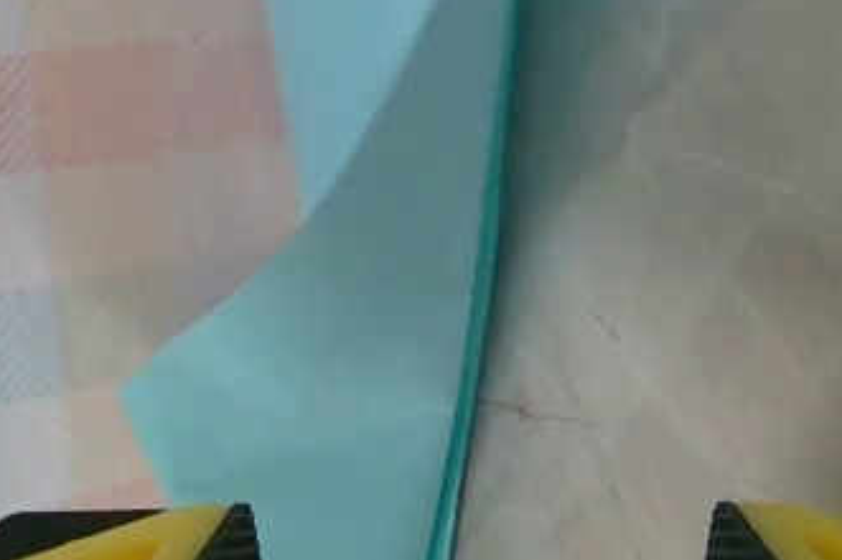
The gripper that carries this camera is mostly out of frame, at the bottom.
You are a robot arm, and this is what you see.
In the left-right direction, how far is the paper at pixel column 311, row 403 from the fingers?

Left by 0.023 m.

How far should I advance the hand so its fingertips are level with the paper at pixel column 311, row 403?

Roughly 0.043 m.

